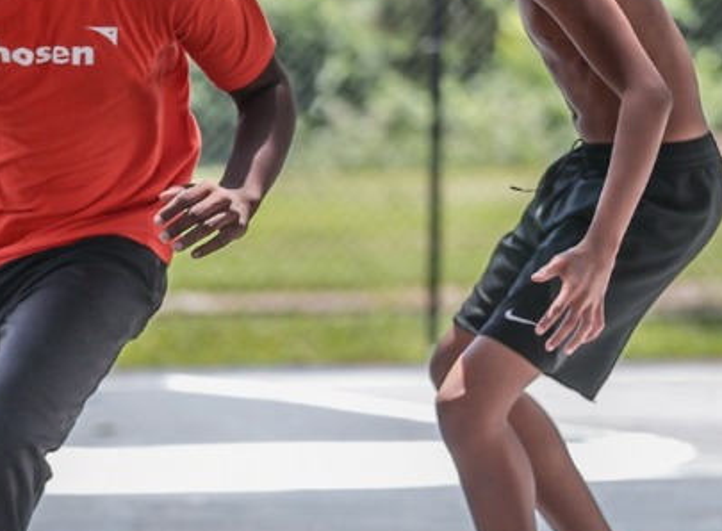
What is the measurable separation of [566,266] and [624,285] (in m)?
0.44

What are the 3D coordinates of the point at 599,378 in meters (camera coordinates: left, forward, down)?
(-0.50, 6.00, 0.24)

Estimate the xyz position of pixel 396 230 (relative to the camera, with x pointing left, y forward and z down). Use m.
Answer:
(-0.25, 19.92, -0.24)

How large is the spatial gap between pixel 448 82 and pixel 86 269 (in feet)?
56.6

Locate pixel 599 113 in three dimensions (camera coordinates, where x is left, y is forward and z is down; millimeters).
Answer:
(-484, 5833, -309)

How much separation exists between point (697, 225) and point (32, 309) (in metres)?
1.37

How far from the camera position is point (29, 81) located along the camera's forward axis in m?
5.70

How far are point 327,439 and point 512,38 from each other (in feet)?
41.3

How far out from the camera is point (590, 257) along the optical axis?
5.44 m

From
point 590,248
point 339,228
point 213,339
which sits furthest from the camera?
point 339,228

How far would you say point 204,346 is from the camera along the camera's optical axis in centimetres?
1420

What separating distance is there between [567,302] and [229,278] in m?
11.6

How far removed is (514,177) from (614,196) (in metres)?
16.4

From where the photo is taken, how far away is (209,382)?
1242 cm

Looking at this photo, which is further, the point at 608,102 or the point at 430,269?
the point at 430,269

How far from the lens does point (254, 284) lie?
16.9 metres

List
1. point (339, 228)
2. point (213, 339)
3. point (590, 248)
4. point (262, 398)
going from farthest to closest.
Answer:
point (339, 228) > point (213, 339) > point (262, 398) > point (590, 248)

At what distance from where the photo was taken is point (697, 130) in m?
5.95

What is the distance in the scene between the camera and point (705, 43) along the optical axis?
20.0 metres

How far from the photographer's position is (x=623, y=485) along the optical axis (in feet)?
31.5

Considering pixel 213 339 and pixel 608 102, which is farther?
pixel 213 339

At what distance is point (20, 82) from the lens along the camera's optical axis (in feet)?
18.7
